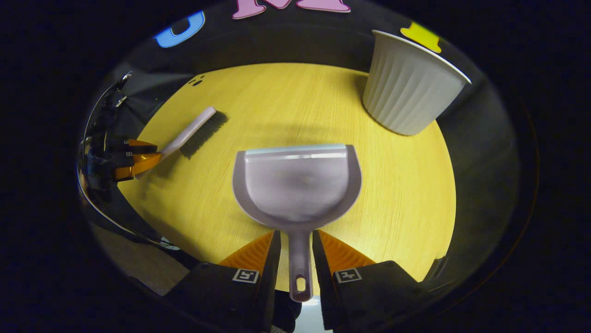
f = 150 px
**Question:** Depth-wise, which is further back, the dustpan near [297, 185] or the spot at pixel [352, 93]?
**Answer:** the spot at pixel [352, 93]

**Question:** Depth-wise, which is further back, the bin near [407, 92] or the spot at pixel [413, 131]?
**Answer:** the spot at pixel [413, 131]

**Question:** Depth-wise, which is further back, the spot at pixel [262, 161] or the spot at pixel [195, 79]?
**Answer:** the spot at pixel [195, 79]

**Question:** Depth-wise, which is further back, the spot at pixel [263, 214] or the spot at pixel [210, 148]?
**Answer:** the spot at pixel [210, 148]

